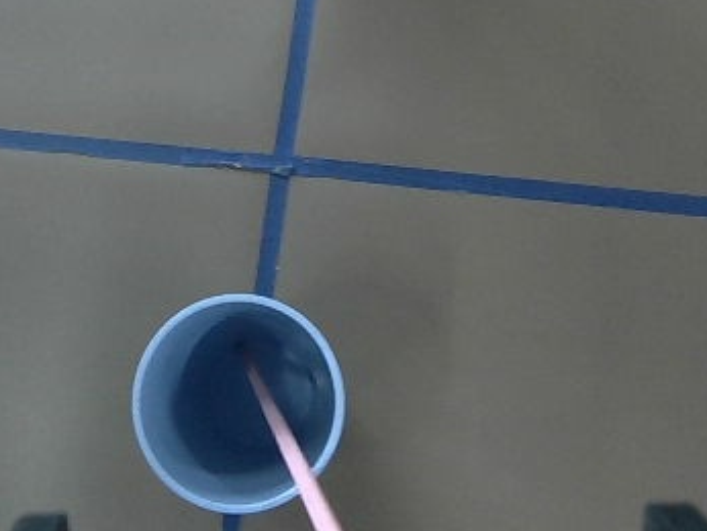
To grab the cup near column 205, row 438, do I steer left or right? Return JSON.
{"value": "left"}
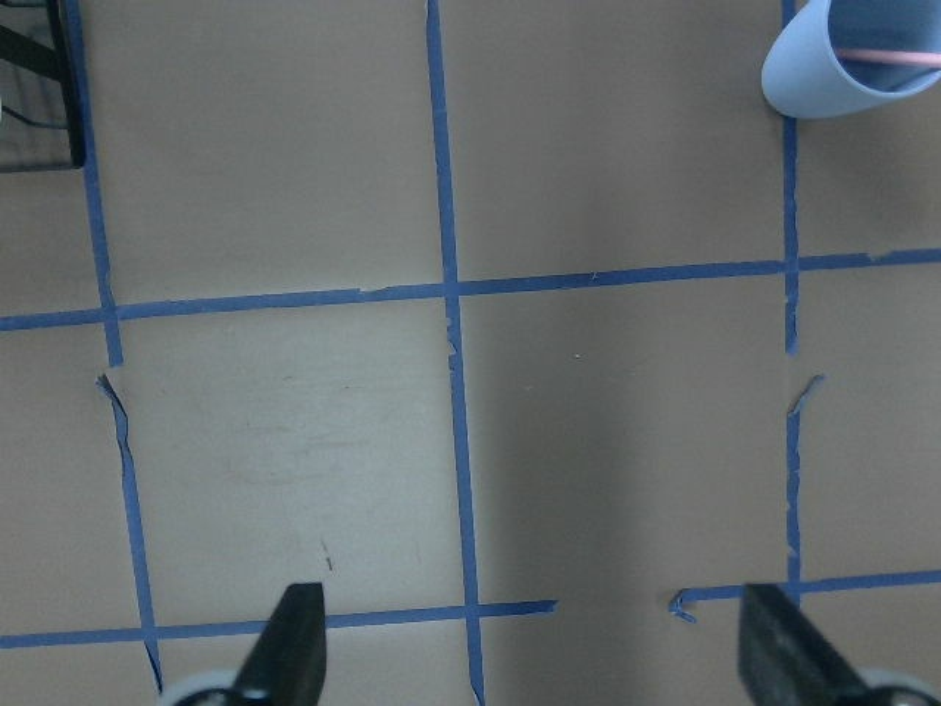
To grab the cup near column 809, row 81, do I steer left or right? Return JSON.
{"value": "right"}
